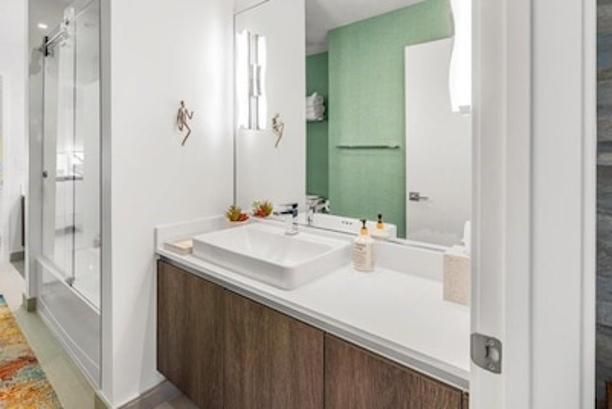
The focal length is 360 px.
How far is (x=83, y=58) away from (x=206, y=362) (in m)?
1.97

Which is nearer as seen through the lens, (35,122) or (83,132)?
(83,132)

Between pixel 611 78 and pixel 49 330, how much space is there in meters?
3.29

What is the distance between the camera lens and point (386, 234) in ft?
5.70

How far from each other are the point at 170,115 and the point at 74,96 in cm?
105

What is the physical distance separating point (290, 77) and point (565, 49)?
146cm

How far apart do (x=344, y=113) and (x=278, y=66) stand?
51cm

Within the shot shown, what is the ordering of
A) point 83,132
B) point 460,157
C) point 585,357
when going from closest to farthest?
point 585,357, point 460,157, point 83,132

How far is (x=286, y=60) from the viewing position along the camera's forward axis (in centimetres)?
195

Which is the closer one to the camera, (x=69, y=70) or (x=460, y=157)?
(x=460, y=157)

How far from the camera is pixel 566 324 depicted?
0.74 metres

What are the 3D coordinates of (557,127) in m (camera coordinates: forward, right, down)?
(0.68, 0.41, -0.14)

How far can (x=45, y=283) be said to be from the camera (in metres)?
2.65

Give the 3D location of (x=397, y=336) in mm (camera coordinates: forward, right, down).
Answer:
(1152, 242, 363)

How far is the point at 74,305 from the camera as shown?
7.24 ft

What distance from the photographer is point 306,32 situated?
1.83m

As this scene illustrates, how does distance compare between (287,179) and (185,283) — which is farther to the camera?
(287,179)

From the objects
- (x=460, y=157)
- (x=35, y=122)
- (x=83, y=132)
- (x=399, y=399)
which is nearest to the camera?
(x=399, y=399)

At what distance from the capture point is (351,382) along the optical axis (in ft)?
3.99

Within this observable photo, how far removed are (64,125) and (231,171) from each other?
139cm

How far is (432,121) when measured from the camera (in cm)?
158

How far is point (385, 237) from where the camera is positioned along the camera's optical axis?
1.73m

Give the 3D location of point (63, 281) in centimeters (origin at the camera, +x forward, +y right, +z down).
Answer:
(236, -168, 53)
